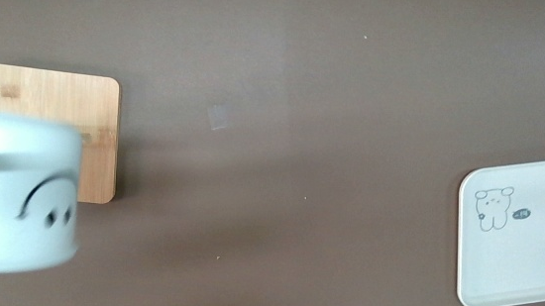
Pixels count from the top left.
Prompt: Does a 0.8 in opening suffice to grasp the bear drawing at (x=493, y=202) across its width?
A) Yes
B) No
Response: B

Prompt: Find the depth of the bear drawing at (x=493, y=202).
A) 21.8 in
B) 36.0 in
C) 8.1 in
D) 13.3 in
Response: A

